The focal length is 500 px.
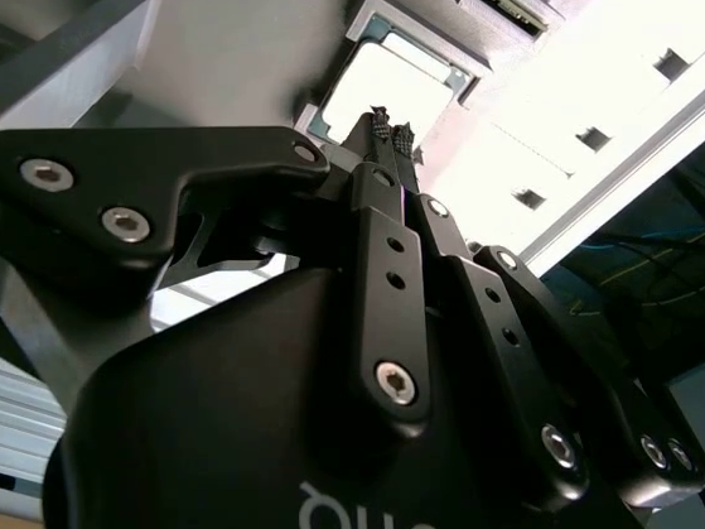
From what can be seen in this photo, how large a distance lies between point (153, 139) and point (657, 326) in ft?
5.88

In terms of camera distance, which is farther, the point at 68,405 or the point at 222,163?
the point at 222,163

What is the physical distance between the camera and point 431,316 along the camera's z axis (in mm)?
105

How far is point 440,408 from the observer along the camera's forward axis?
8.5 centimetres

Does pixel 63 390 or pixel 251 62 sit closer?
pixel 63 390

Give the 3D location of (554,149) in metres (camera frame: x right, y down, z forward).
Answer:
(0.095, -0.054, 0.239)

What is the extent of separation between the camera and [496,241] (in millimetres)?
277

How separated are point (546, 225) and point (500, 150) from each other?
54 mm

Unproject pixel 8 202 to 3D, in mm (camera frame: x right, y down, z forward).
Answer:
(-49, -9, 69)

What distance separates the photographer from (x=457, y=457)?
0.260 feet

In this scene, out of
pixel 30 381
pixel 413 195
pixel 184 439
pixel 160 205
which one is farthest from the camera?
pixel 30 381

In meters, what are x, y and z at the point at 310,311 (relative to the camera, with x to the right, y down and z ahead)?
(-0.007, 0.008, 0.087)

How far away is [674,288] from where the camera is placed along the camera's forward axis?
1459 mm

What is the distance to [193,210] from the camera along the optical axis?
10.0 centimetres

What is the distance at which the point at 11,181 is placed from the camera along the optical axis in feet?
0.23

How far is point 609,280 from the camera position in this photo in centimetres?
143.4

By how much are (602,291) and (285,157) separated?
1535 millimetres

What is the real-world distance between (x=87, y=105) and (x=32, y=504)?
3.186 ft

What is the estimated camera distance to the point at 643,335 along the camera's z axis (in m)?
1.60

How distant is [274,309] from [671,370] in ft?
4.78

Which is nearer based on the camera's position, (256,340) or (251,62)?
(256,340)

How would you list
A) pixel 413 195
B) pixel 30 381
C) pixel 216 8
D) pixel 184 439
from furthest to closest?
pixel 30 381 > pixel 216 8 > pixel 413 195 > pixel 184 439

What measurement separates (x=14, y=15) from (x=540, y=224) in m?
0.26
